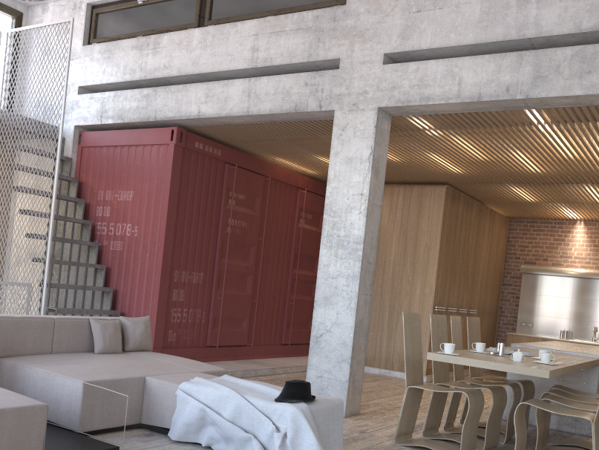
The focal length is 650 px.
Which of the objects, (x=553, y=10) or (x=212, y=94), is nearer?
(x=553, y=10)

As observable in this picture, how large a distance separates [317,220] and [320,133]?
3.41 metres

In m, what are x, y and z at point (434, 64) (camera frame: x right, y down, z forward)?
(1.34, -1.57, 6.63)

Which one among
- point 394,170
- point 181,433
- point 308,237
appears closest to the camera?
point 181,433

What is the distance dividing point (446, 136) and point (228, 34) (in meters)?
2.90

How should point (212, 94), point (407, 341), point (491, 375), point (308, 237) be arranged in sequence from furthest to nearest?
point (491, 375) → point (308, 237) → point (212, 94) → point (407, 341)

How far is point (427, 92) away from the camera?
6.63 meters

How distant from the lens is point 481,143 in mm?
7896

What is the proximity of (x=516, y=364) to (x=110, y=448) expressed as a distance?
3.12 m

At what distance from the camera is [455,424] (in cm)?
686

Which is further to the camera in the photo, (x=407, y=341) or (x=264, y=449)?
(x=407, y=341)

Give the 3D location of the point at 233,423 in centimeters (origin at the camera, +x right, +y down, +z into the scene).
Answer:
(-49, 146, 469)

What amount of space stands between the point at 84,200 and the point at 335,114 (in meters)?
4.07

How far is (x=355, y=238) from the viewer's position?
684cm

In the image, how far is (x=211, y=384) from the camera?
16.3 feet

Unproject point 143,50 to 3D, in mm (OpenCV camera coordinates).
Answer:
(-2051, -2274, 9010)

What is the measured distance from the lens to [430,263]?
10.5 meters

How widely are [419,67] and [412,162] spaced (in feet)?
9.40

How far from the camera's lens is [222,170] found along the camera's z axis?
9.45 meters

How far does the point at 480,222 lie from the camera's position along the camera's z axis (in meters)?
12.1

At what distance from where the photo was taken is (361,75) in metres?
7.08

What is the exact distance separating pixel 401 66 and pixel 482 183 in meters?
4.12

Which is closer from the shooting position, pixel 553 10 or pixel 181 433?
pixel 181 433
